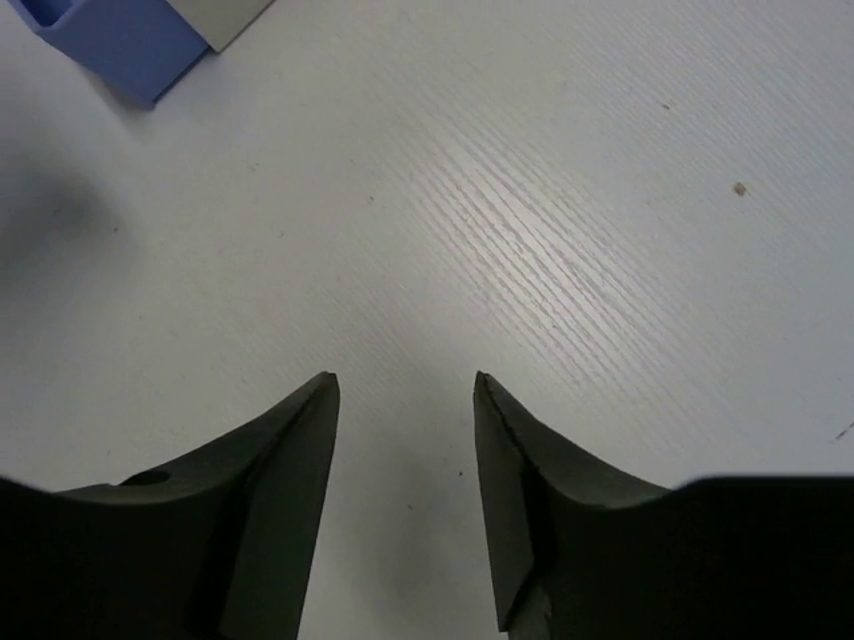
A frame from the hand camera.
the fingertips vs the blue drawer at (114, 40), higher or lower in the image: lower
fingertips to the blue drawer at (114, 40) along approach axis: 184 mm
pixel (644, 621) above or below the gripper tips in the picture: below
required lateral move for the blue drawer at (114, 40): left
